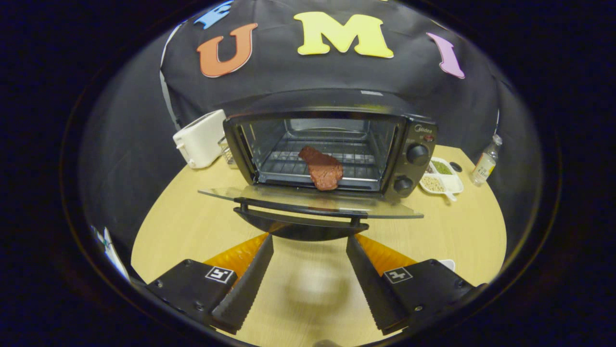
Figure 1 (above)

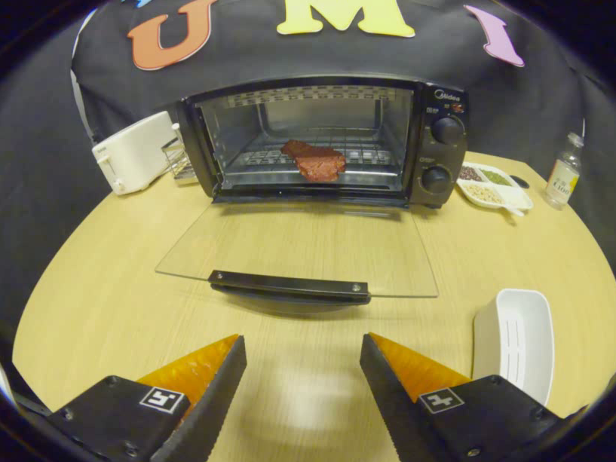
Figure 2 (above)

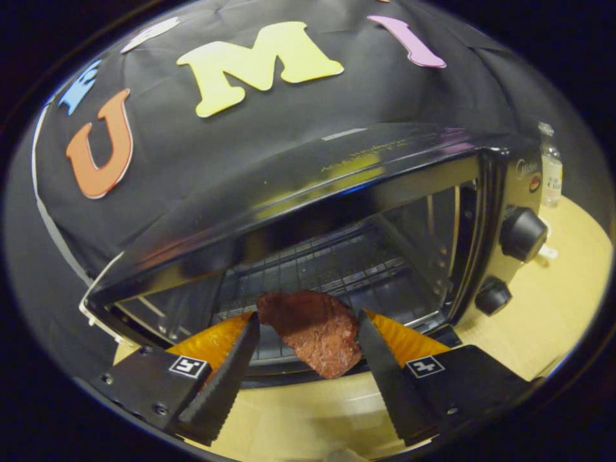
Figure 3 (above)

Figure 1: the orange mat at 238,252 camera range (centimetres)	10.0
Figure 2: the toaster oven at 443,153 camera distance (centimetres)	24.1
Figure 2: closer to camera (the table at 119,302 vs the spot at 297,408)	spot at 297,408
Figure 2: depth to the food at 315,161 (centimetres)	30.0
